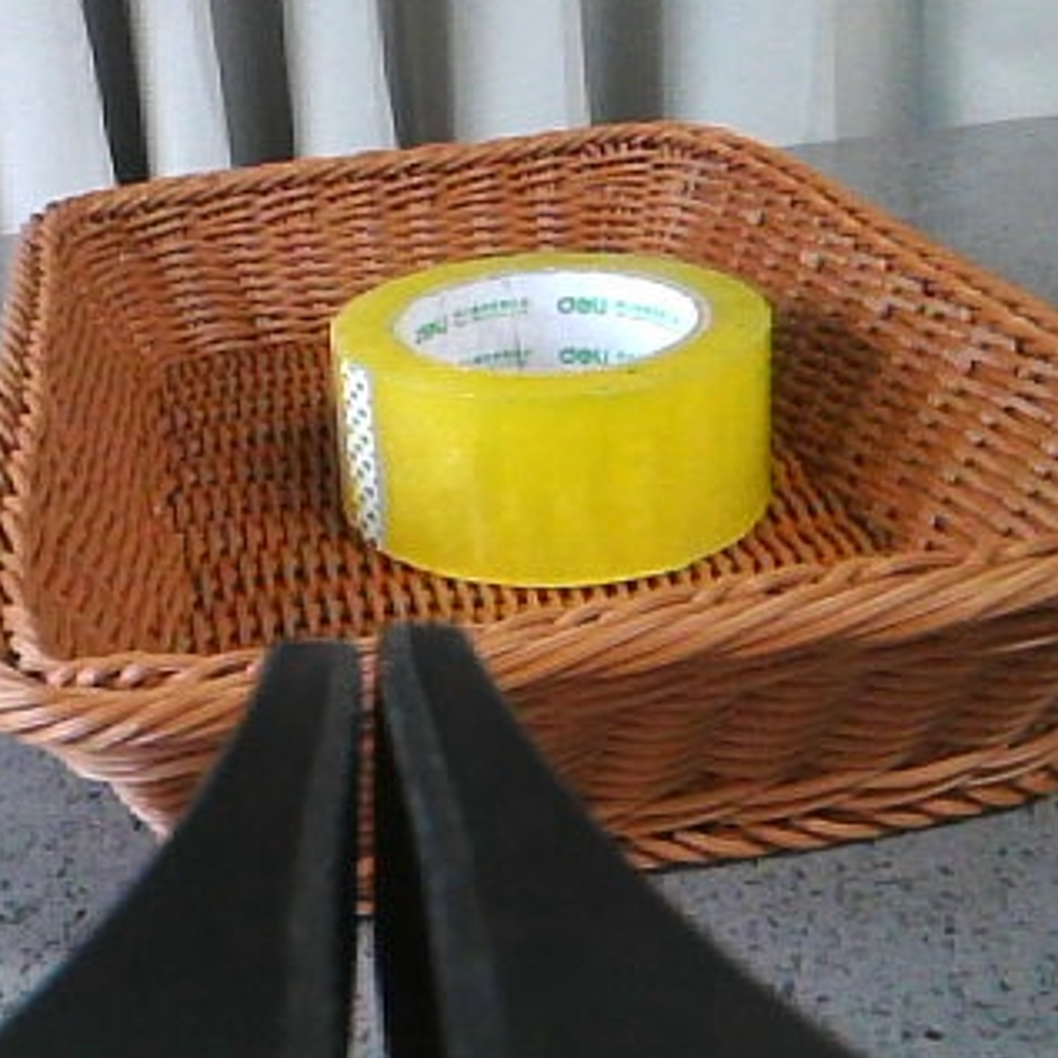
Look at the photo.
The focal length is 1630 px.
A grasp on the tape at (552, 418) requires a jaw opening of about 10 cm.
